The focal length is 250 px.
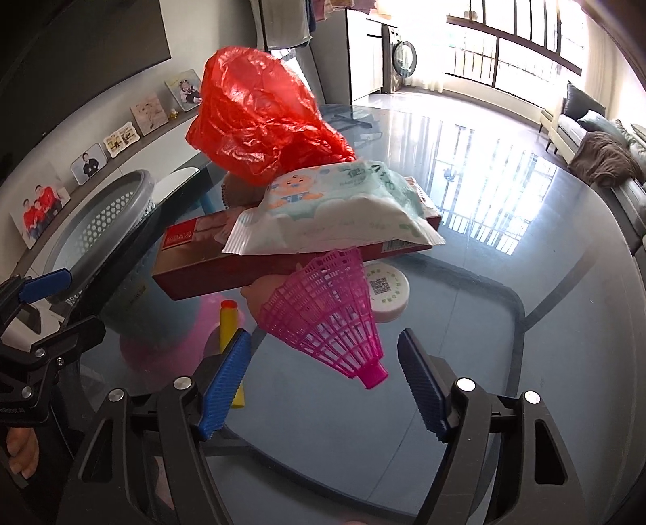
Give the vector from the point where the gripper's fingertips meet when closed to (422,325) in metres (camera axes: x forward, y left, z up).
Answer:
(0.019, -0.062, 0.005)

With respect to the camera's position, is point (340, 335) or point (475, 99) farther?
point (475, 99)

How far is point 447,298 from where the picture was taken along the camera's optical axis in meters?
0.157

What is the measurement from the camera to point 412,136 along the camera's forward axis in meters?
0.321

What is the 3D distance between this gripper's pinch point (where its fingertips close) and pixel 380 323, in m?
0.041

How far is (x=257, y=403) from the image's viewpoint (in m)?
0.124

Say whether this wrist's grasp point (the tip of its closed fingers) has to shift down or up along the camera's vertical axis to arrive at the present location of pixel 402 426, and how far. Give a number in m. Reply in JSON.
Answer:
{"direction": "down", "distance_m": 0.046}

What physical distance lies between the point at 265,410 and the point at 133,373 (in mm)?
125

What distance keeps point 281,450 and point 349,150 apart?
0.202 meters

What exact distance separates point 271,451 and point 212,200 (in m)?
0.272

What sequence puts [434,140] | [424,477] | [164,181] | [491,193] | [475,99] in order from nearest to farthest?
[424,477], [491,193], [434,140], [164,181], [475,99]

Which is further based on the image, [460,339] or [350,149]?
[350,149]

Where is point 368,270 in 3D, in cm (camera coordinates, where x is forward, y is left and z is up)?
(15.9, -2.9, 0.3)

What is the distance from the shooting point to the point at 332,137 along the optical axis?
0.524 feet

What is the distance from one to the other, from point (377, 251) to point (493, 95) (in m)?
3.350

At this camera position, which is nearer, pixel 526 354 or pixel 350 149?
pixel 526 354

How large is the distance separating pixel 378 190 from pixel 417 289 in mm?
80

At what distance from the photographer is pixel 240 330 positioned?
0.110 meters

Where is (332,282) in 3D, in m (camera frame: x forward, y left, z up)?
(0.122, -0.004, -0.003)

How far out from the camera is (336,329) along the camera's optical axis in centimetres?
11.7

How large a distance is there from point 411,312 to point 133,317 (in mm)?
238

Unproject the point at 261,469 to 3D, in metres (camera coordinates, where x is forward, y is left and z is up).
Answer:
(0.102, 0.034, -0.105)

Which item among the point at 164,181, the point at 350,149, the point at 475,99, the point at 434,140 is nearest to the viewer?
the point at 350,149

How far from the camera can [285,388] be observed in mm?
130

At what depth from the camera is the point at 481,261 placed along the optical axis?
174 millimetres

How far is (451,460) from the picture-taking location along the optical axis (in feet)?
0.138

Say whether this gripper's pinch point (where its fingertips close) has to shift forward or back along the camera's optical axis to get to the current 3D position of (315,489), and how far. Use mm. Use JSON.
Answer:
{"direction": "back", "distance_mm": 34}
